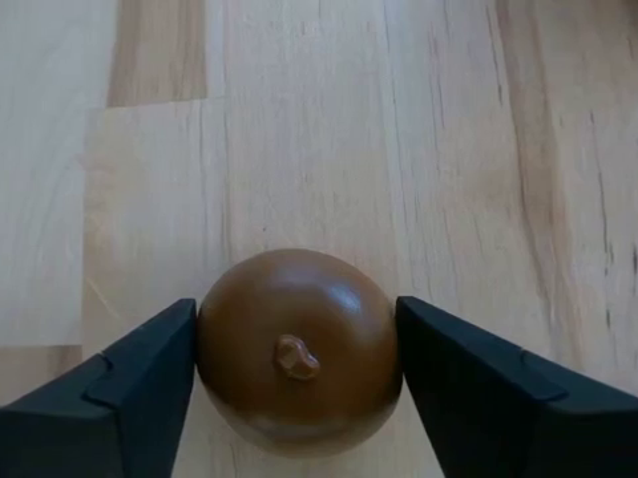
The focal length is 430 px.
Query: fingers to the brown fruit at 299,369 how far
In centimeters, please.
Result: 3.0
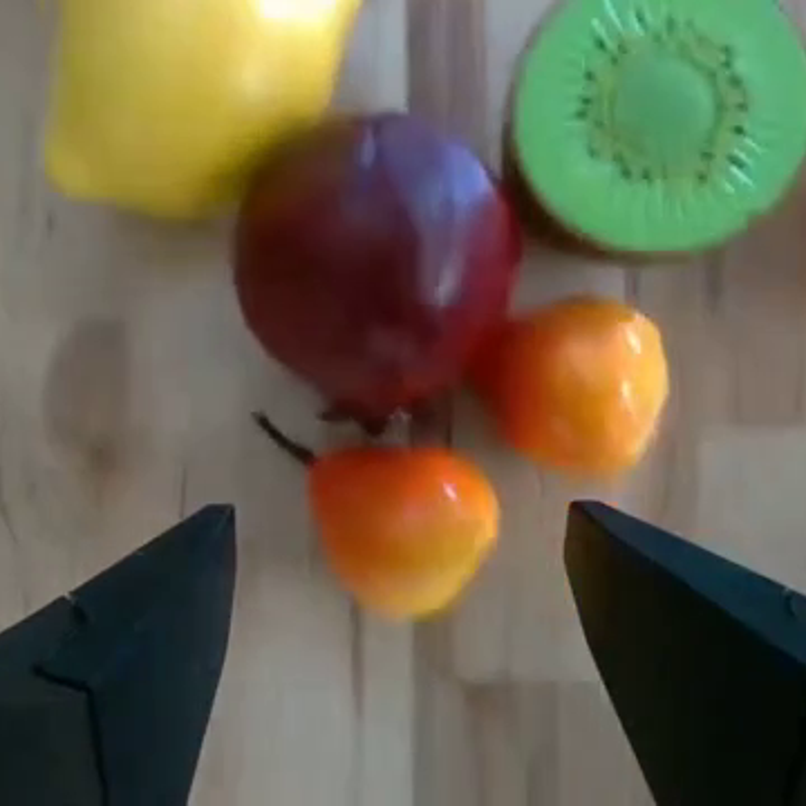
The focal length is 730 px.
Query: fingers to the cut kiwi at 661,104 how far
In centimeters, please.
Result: 7.9
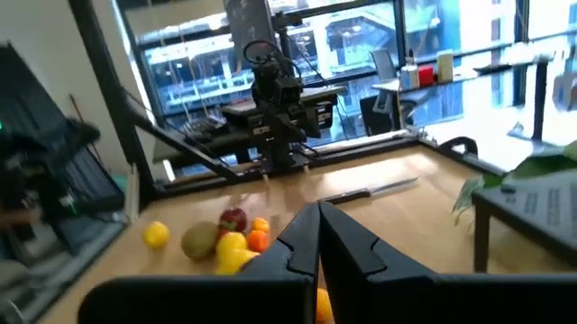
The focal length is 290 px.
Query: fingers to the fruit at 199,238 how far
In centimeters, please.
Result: 38.8
